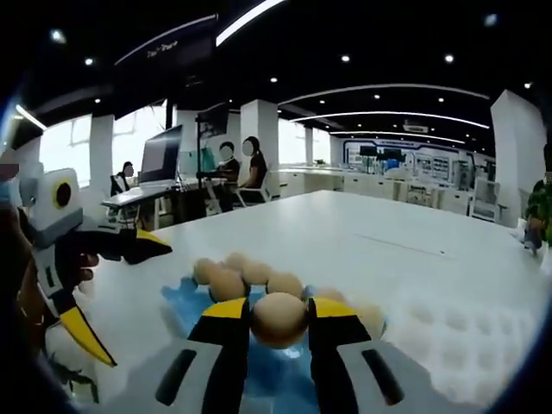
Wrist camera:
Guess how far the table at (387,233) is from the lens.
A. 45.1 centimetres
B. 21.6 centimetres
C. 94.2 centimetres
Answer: A
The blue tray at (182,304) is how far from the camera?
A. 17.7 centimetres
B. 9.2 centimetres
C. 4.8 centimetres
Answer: A
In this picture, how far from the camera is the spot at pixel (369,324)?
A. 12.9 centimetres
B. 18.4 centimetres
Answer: A
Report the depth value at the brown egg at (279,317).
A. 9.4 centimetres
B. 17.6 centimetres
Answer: A
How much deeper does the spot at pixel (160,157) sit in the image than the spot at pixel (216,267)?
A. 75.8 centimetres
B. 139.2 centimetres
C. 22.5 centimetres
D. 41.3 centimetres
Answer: D
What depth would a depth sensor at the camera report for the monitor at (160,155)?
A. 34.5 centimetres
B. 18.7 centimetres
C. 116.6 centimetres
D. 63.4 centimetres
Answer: D
